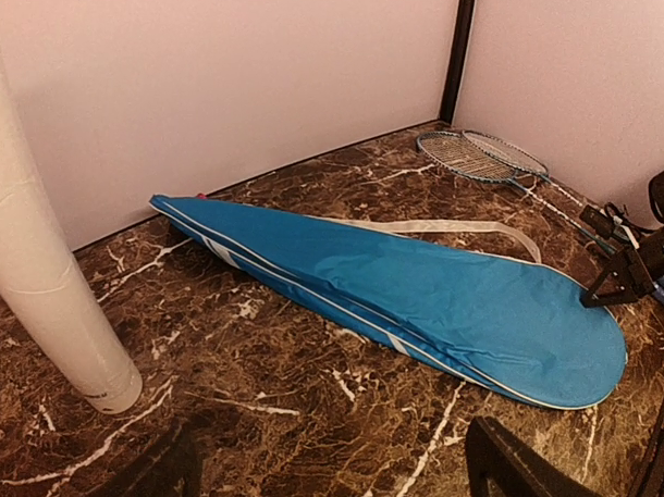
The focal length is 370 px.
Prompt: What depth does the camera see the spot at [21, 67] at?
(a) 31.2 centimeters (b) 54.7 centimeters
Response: (a) 31.2 centimeters

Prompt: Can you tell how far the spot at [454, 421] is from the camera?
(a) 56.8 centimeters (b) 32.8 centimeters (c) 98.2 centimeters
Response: (b) 32.8 centimeters

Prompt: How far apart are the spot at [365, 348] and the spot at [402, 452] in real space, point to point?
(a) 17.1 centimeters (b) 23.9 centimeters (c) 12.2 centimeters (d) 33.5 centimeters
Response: (c) 12.2 centimeters

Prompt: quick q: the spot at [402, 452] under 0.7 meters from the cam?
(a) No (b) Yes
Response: (b) Yes

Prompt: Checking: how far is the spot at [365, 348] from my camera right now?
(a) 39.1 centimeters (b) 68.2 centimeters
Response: (a) 39.1 centimeters

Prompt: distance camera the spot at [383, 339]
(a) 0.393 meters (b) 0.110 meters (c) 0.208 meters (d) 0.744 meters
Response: (a) 0.393 meters

